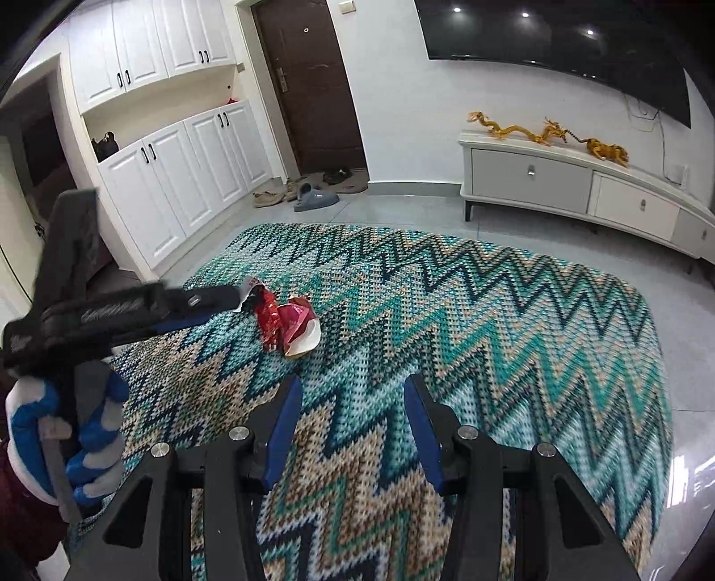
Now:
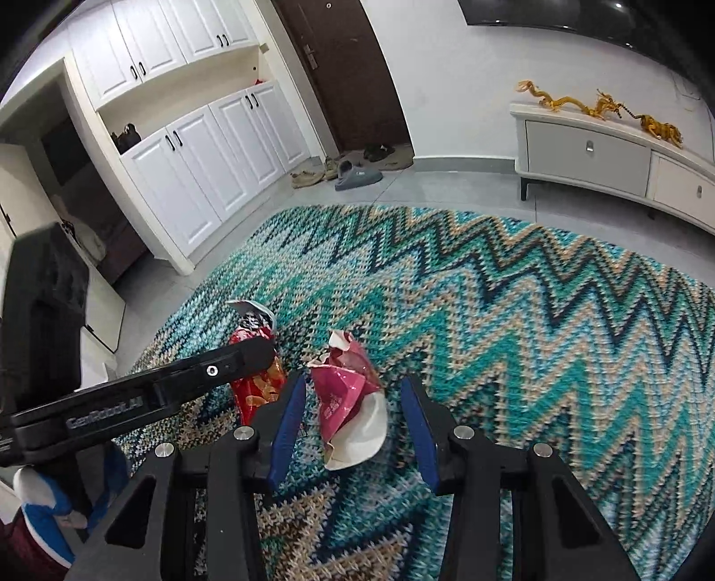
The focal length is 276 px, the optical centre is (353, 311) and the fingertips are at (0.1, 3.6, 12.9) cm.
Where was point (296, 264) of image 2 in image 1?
[285, 269]
